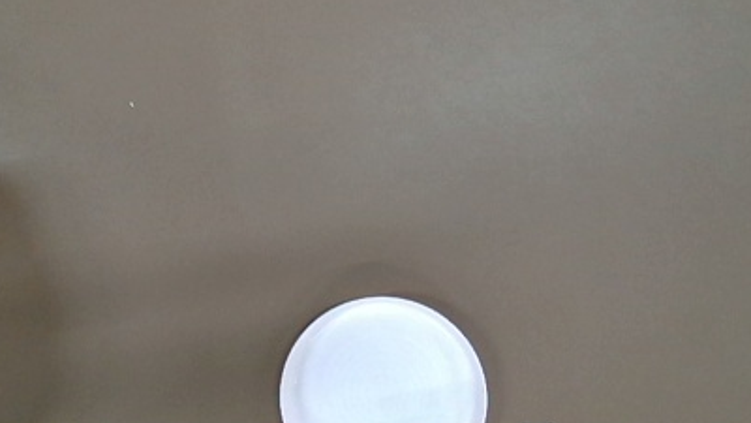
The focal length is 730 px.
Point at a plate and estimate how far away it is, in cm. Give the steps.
Pixel: (382, 371)
Edges: (280, 398), (487, 398)
Apparent span = 487 - 280 = 207 px
Actual span ≈ 18.4 cm
Depth = focal length · actual span / apparent span = 730 · 18.4 / 207 = 64.9 cm
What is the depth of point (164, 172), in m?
0.67
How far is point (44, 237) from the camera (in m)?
0.68
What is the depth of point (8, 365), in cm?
68.2
